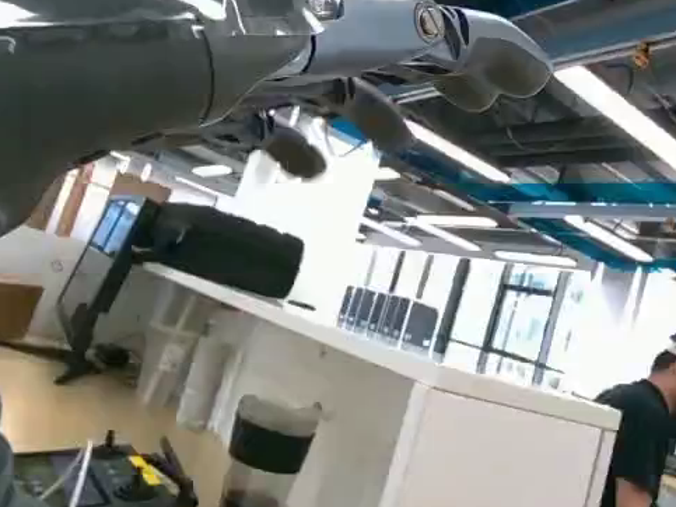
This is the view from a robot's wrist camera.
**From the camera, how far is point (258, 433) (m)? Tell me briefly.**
Measured from the camera, point (258, 433) is 0.633m away.

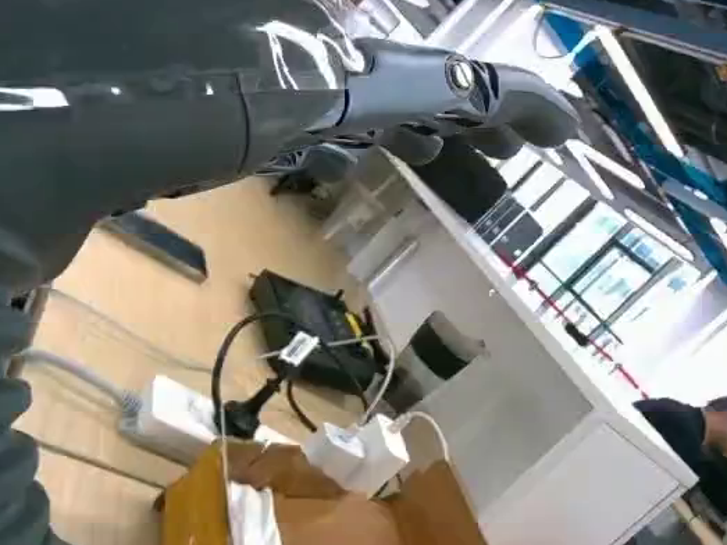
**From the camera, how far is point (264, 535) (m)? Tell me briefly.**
Measured from the camera, point (264, 535) is 0.388m away.

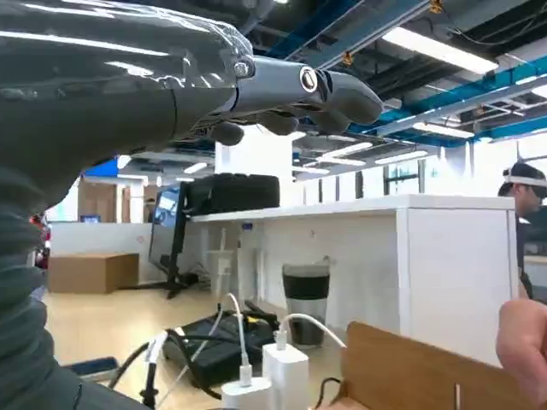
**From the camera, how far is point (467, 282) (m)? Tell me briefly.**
Measured from the camera, point (467, 282) is 0.417m away.

